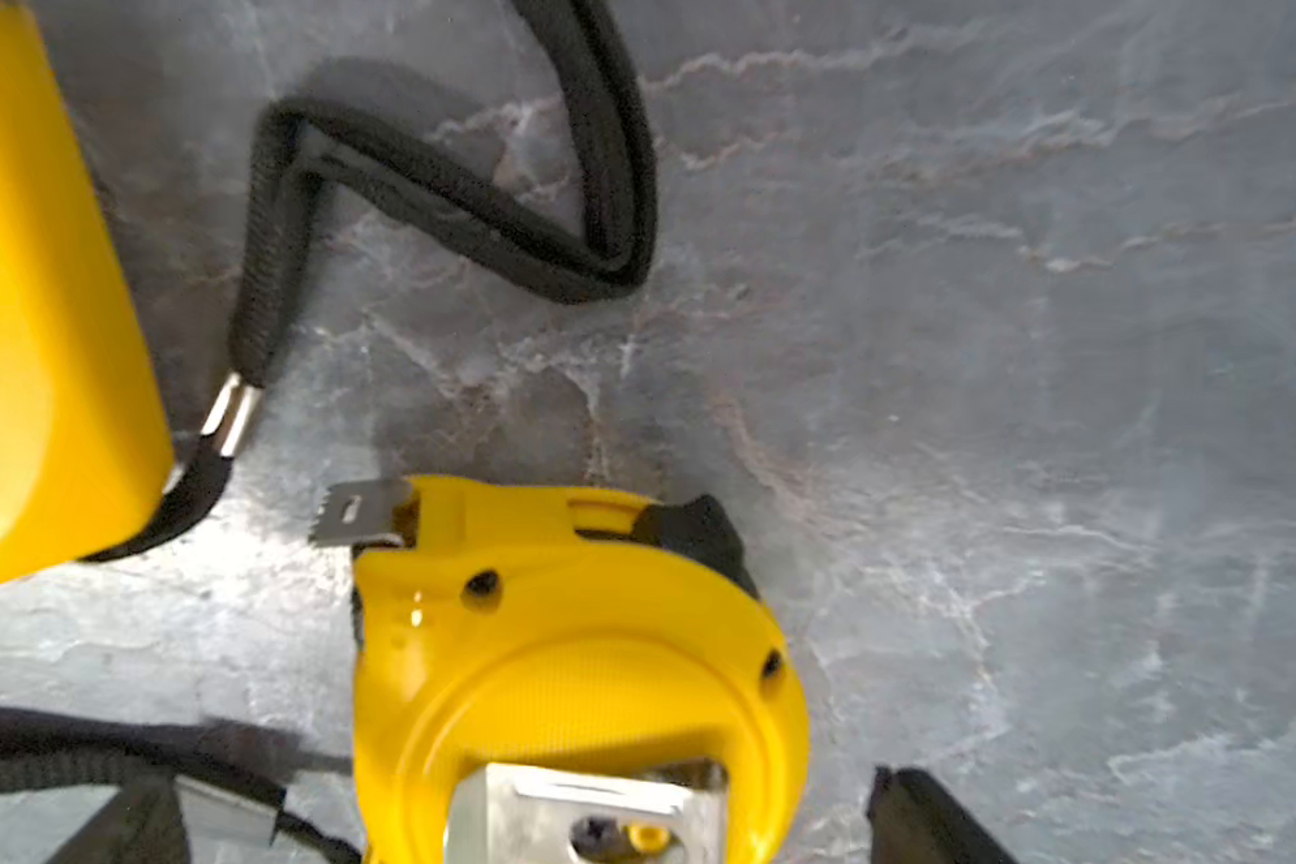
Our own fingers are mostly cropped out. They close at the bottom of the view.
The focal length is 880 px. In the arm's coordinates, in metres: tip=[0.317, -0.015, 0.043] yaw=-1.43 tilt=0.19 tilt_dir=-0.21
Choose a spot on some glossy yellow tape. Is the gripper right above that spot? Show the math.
Glossy yellow tape: pixel (574, 679)
Going straight down, the gripper lands at: (519, 786)
Gap right in the picture ≈ 0.007 m
Gap up in the picture ≈ 0.013 m
Picture right, in the arm's axes = (cos(yaw), sin(yaw)) = (cos(-1.43), sin(-1.43)) = (0.140, -0.990)
Picture up, in the arm's axes = (-sin(yaw), cos(yaw)) = (0.990, 0.140)
Move = gap right × picture right + gap up × picture up = 0.007 × (0.140, -0.990) + 0.013 × (0.990, 0.140) = (0.014, -0.005) m
Goal = tip + move = (0.317, -0.015) + (0.014, -0.005) = (0.331, -0.020) m
Distance to move = √(0.014² + (-0.005)²) = 0.015 m
Lined up (within 0.02 m)? 0.015 < 0.02, so yes
